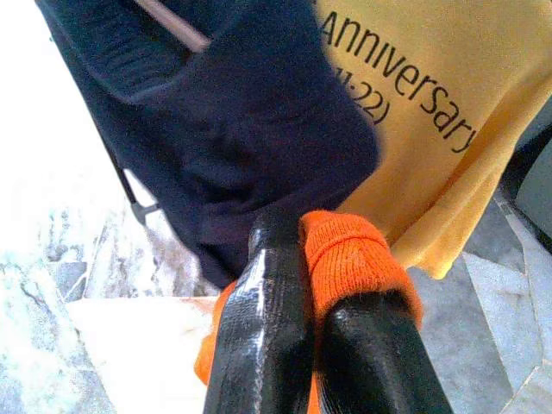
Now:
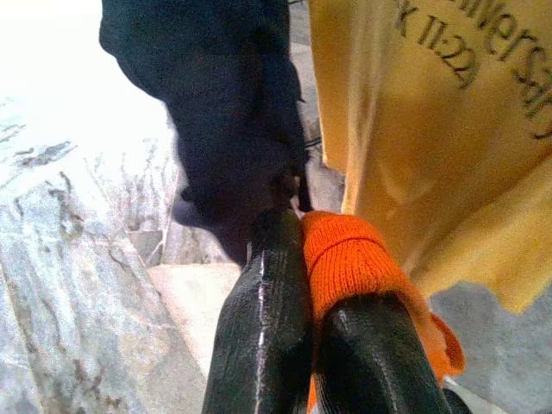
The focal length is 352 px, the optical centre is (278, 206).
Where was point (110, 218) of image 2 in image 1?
[27, 247]
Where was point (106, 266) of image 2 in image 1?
[16, 301]
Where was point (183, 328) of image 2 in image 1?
[102, 370]
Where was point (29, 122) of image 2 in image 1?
out of view
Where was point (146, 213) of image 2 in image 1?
[69, 242]
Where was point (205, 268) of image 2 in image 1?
[133, 302]
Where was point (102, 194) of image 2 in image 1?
[20, 221]
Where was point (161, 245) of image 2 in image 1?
[84, 277]
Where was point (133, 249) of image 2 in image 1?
[51, 282]
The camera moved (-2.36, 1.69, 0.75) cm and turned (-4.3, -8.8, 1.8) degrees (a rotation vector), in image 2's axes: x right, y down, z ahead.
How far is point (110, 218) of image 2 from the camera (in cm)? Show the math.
Same point in image 1: (27, 247)
Lens distortion: small
Corrected for the turn = (27, 247) rotated by (4.3, 8.8, -1.8) degrees = (103, 224)
Parallax in x = 103 - 110 = -7 px, too small to triangulate
Depth by eye ≈ 92.8 cm
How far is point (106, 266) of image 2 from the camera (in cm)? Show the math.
Same point in image 1: (16, 301)
Lens distortion: small
Corrected for the turn = (16, 301) rotated by (4.3, 8.8, -1.8) degrees = (98, 272)
Parallax in x = 98 - 106 = -8 px, too small to triangulate
Depth by eye ≈ 86.2 cm
